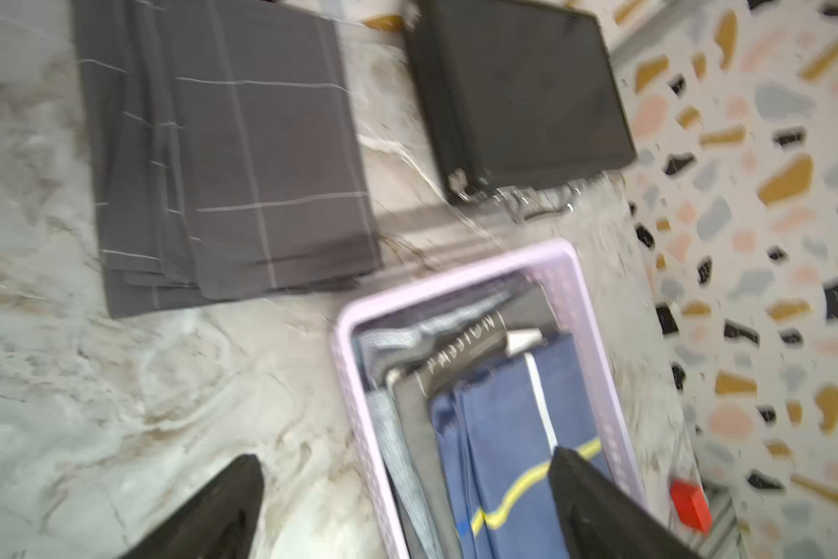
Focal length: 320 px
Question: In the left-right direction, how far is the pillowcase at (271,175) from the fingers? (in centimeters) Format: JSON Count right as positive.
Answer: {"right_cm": -11.4}

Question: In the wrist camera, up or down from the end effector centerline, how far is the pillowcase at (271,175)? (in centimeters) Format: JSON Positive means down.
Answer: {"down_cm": -4.4}

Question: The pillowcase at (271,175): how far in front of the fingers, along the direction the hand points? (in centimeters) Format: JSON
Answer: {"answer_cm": 21.1}

